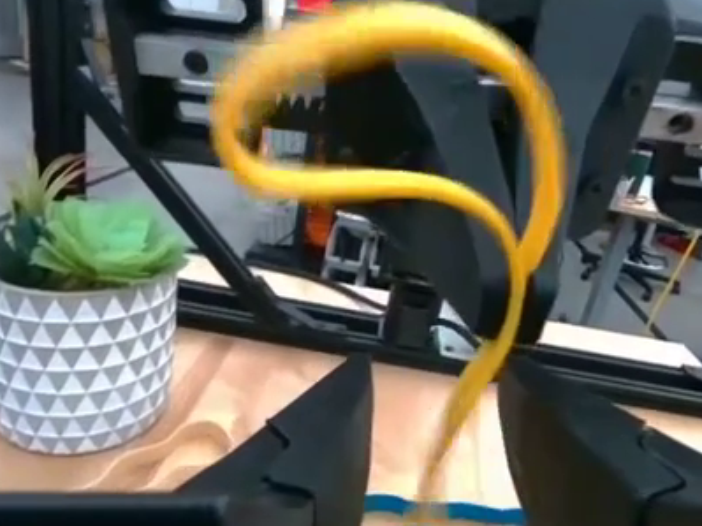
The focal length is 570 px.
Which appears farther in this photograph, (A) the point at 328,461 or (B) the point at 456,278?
(B) the point at 456,278

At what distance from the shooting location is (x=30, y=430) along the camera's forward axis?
0.390 metres

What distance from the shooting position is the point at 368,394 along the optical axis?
9.0 cm

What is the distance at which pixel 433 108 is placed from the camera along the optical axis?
101 millimetres

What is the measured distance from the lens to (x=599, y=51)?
0.112 m

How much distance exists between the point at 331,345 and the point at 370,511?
0.706 ft

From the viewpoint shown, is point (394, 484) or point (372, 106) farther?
point (394, 484)

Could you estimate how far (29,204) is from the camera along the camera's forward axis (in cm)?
39.0

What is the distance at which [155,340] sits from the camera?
1.343ft

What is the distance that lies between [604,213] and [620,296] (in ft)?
10.950

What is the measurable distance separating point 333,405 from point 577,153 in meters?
0.064

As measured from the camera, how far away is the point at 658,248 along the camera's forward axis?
3678mm

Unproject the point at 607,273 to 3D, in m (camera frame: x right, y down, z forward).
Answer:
(1.192, 0.049, 2.579)

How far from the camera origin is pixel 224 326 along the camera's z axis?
590mm

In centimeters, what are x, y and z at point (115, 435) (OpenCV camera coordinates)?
(-16.8, 12.3, 40.9)

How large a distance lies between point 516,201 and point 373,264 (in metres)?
2.163

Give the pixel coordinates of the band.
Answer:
(502, 340)

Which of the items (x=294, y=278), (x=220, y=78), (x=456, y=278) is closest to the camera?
(x=456, y=278)
